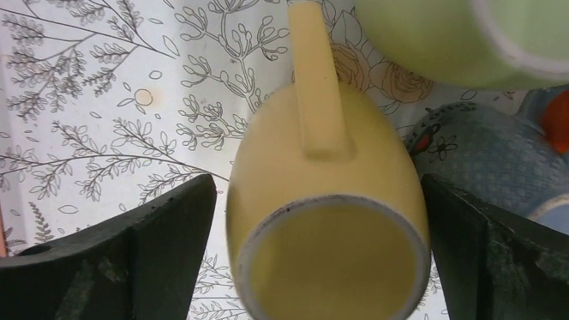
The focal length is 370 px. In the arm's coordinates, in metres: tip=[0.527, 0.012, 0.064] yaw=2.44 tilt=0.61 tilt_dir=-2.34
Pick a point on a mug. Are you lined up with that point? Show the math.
Mug: at (329, 226)
Where the gripper would land, going straight down: (316, 181)
Offset right in the picture ≈ 0.003 m
Offset up in the picture ≈ 0.006 m, after correcting for the viewing angle (in raw pixels, the point is below the landing spot)
Picture right, in the arm's axes = (cos(yaw), sin(yaw)) = (cos(2.44), sin(2.44)) = (-0.764, 0.645)
Picture up, in the arm's axes = (-sin(yaw), cos(yaw)) = (-0.645, -0.764)
Move = offset right × picture right + offset up × picture up = 0.003 × (-0.764, 0.645) + 0.006 × (-0.645, -0.764) = (-0.006, -0.003) m
New position = tip + move = (0.527, 0.012) + (-0.006, -0.003) = (0.521, 0.009) m
Distance to move = √((-0.006)² + (-0.003)²) = 0.007 m
Lined up (within 0.02 m)? 0.007 < 0.02, so yes
